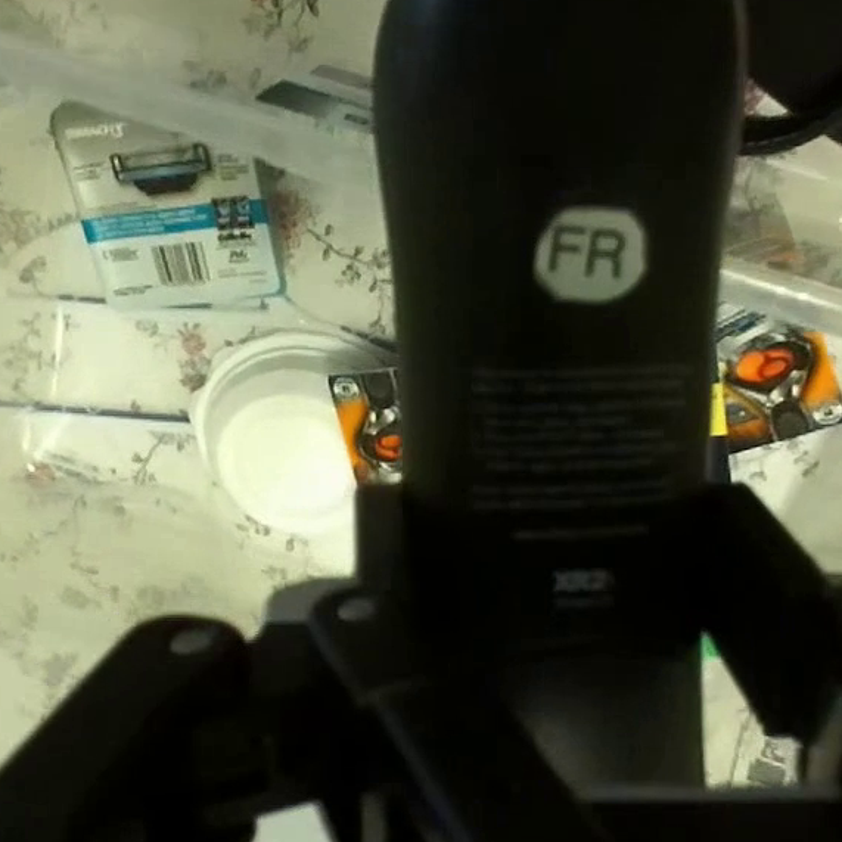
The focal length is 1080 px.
Could you figure out which of the barcode and the white sticker near 587,254 is farther away? Use a full sentence. Answer: Comparing how far the barcode and the white sticker near 587,254 are from the camera, the farther is the barcode.
How far do you reckon the white sticker near 587,254 is from the barcode near 174,257? Measure in m. Use a full sentence. Answer: The 3D distance between the white sticker near 587,254 and the barcode near 174,257 comes to 0.469m.
How wide is the white sticker near 587,254, so I know how far to open the claw? Measure in m. Use a full sentence. Answer: Side to side, the width of the white sticker near 587,254 is about 0.014m.
